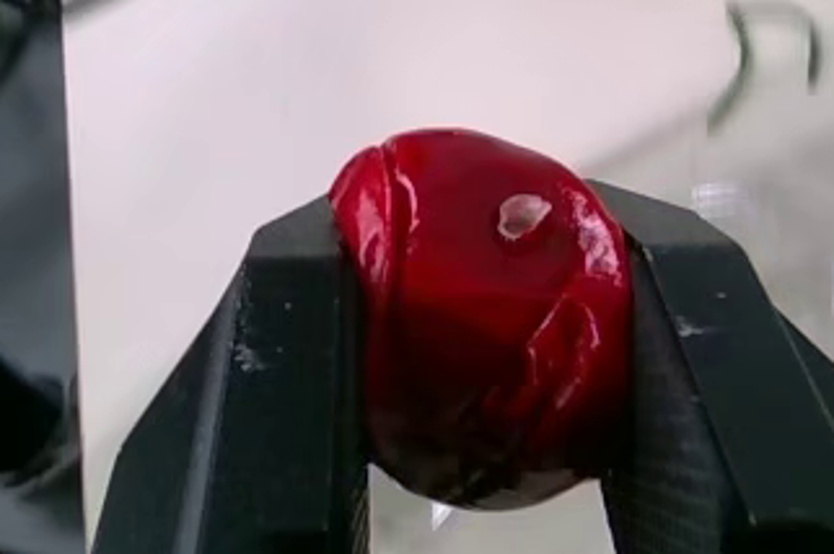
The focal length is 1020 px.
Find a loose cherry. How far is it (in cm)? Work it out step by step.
Position in the image: (480, 306)
Endpoints: (464, 131), (525, 504)
Size in pixels = √((525 − 464)² + (504 − 131)²) = 378 px
True size ≈ 2.9 cm
Depth = focal length × true size ÷ size in pixels = 1020 × 2.9 ÷ 378 = 7.8 cm
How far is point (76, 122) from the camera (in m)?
0.444
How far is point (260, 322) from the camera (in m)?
0.068
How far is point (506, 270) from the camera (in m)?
0.073
